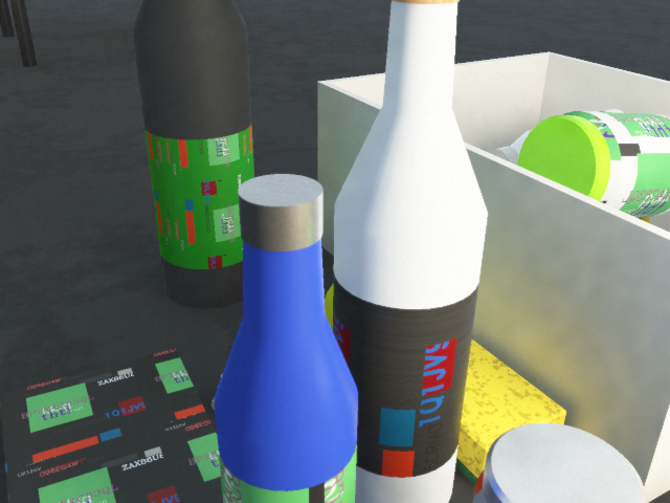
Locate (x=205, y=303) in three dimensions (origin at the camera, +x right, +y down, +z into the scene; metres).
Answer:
(-0.114, 0.046, 0.590)

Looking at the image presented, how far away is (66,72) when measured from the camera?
4.504ft

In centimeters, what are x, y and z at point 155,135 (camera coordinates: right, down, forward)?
(-14.2, -9.1, 52.9)

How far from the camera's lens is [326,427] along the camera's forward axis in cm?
25.8

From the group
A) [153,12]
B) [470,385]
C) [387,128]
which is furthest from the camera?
[153,12]

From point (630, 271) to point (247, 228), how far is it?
23.6cm

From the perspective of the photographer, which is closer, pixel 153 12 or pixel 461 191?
pixel 461 191

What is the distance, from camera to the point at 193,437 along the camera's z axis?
41.8 centimetres

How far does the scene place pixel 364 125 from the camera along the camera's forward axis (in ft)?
1.881

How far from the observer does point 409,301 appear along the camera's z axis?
317mm

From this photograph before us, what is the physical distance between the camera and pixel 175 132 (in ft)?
1.702

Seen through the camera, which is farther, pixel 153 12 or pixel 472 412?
pixel 153 12

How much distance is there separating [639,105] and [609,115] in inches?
8.37

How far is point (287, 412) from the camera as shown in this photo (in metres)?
0.252

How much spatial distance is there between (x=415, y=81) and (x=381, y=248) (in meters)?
0.076

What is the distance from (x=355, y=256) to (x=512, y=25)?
1.824m

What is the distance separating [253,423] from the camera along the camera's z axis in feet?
0.836

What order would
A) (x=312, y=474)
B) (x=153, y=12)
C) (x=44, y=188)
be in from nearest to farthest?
(x=312, y=474) → (x=153, y=12) → (x=44, y=188)

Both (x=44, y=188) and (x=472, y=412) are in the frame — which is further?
(x=44, y=188)

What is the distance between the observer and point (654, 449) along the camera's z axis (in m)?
0.381

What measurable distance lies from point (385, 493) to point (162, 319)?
279 mm

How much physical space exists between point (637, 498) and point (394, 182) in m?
0.159

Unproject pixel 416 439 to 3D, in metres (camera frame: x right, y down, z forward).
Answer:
(0.043, 0.100, 0.357)
